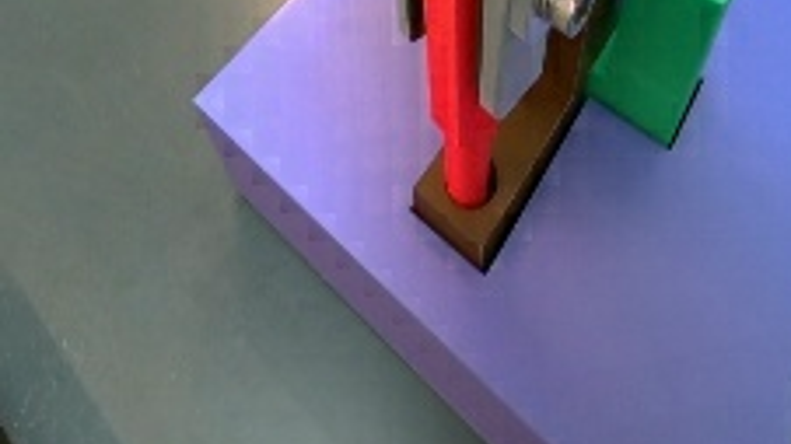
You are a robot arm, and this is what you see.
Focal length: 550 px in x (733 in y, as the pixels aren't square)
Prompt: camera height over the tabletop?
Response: The camera is at 22.7 cm.

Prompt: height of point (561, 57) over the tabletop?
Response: It's 7.6 cm up.

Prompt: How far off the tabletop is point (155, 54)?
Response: It's 0.0 cm up.

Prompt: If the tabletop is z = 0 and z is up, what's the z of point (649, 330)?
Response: Its height is 5.3 cm.

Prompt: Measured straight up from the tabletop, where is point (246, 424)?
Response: It's 0.0 cm up.

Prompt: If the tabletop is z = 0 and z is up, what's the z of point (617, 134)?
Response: It's 5.3 cm up.

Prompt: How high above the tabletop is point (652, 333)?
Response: Its height is 5.4 cm.

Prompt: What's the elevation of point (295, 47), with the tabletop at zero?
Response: It's 5.3 cm up.

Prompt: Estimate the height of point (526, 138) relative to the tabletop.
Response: It's 6.3 cm up.

